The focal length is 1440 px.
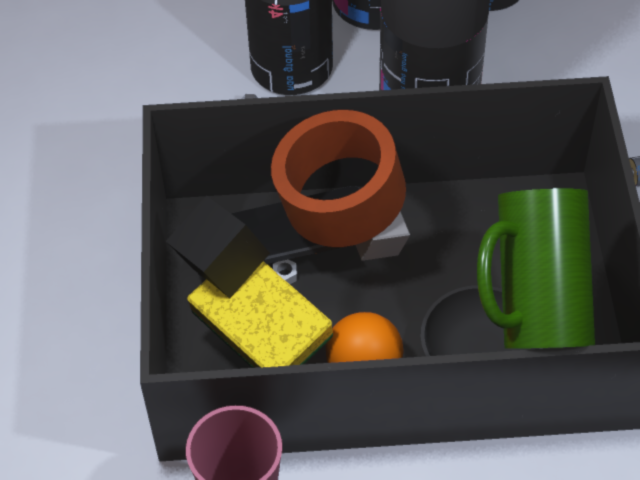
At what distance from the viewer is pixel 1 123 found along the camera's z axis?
1.315m

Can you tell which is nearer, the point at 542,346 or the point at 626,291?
the point at 542,346

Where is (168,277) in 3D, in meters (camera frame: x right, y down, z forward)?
(-0.127, 0.031, 1.207)

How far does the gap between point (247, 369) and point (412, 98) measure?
0.939 ft

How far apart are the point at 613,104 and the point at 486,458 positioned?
0.301 m

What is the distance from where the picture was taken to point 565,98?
1.182 m

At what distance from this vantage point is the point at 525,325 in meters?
1.020

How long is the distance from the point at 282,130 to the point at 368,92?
0.080m

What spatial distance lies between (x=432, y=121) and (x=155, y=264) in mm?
262

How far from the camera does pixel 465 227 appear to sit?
1.231 metres

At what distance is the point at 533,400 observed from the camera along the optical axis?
107.0 cm

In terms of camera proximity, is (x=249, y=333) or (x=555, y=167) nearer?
(x=249, y=333)

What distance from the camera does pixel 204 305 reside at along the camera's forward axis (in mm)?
1102

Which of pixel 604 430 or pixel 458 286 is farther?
pixel 458 286

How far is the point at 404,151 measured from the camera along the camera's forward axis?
4.018 ft

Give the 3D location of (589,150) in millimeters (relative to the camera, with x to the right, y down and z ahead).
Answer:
(231, -77, 1235)

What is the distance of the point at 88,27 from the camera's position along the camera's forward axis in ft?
4.540
